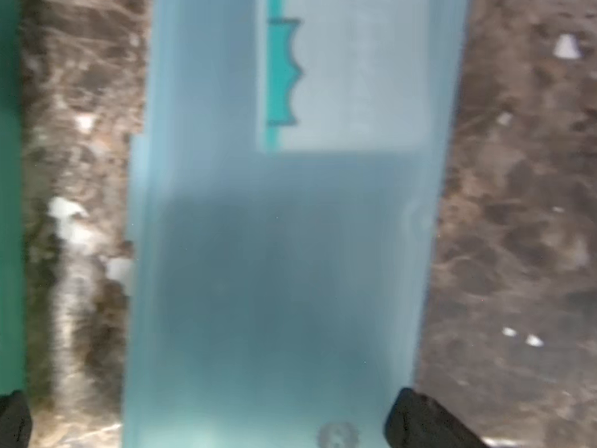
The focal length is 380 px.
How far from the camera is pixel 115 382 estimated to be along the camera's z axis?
0.367ft

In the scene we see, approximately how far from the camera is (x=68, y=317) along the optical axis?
105mm

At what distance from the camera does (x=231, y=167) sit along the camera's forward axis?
10.6 centimetres

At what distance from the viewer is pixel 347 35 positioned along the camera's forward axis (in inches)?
4.20

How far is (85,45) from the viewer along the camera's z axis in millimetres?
93

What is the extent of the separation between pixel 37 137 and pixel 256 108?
0.208 ft

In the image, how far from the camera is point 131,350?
0.111 metres

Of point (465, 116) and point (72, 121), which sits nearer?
point (72, 121)

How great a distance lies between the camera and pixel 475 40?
0.380ft

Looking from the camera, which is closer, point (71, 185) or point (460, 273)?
point (71, 185)

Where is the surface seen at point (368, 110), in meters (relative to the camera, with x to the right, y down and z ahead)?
(0.018, -0.029, 0.112)

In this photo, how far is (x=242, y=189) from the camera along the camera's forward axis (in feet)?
0.352

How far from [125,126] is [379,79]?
72 mm

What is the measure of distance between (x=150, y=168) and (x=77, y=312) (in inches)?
1.83

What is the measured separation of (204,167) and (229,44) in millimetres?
32

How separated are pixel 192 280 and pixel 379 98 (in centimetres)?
7.1

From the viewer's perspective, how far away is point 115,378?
11.2 cm

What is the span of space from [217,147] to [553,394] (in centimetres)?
12.1

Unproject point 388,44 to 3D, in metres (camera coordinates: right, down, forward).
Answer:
(0.023, -0.046, 0.110)

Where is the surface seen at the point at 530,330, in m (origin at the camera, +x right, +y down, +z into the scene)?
(0.065, 0.028, 0.135)

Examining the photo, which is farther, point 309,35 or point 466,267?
point 466,267
